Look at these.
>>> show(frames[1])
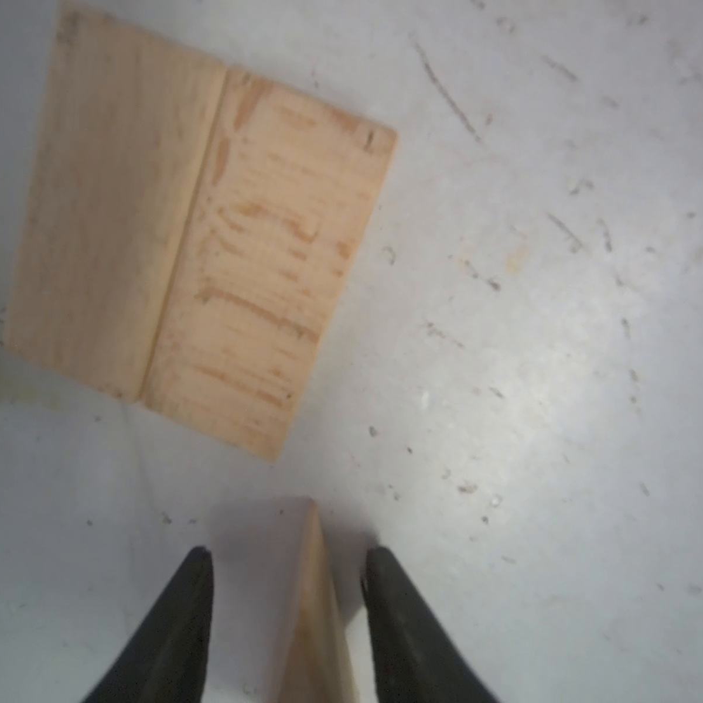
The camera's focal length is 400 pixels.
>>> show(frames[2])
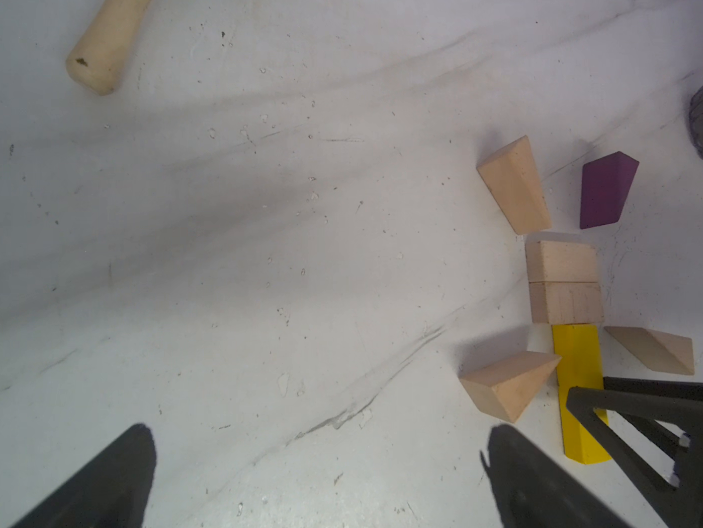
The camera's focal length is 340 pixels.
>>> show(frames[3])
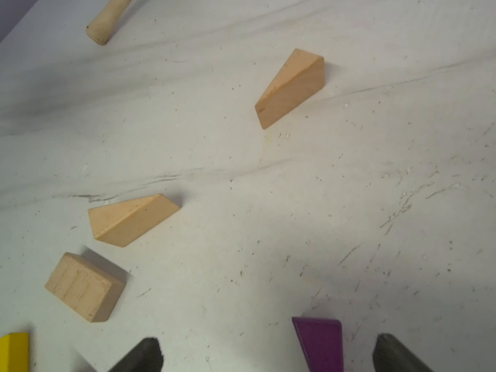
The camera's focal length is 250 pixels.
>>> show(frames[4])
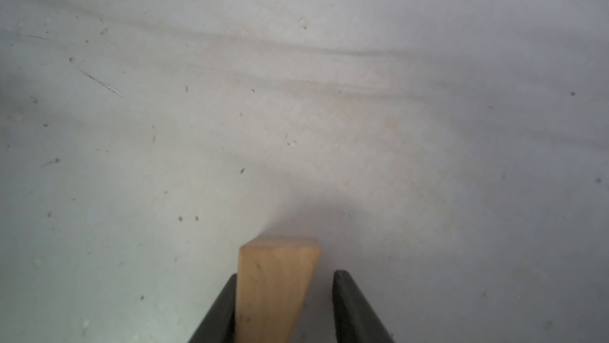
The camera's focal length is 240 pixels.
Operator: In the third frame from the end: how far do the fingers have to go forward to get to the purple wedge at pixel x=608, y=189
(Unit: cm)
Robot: It's 20.7 cm.
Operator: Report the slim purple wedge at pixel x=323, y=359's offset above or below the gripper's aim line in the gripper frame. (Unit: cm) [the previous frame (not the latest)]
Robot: Looks like 3.6 cm down.
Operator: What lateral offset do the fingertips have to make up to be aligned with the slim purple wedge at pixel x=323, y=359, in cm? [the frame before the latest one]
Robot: 3.0 cm right, more or less.
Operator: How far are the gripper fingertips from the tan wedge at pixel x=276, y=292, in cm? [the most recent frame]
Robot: Roughly 2.6 cm.
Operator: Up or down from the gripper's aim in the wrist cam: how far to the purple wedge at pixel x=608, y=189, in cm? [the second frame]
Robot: Looks like 0.6 cm up.
